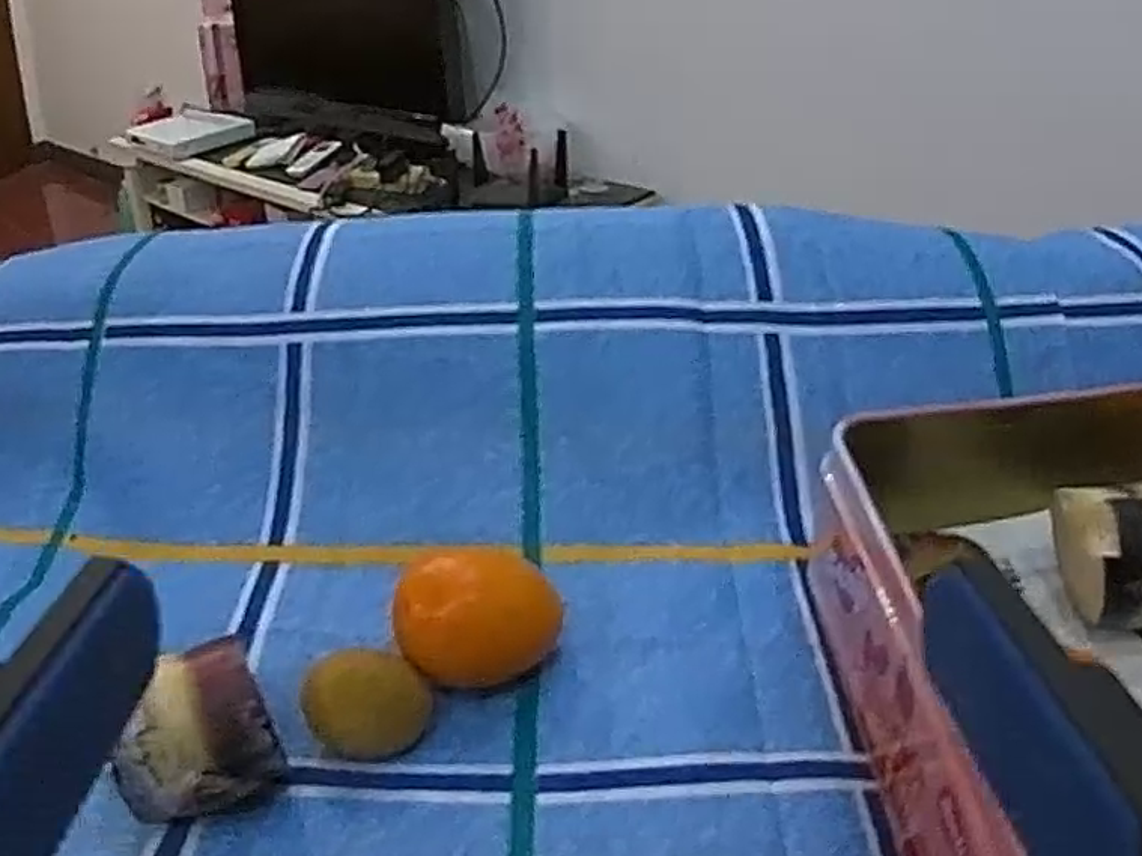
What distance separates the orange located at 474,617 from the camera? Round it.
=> Approximately 0.21 meters
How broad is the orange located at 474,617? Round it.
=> Approximately 0.04 meters
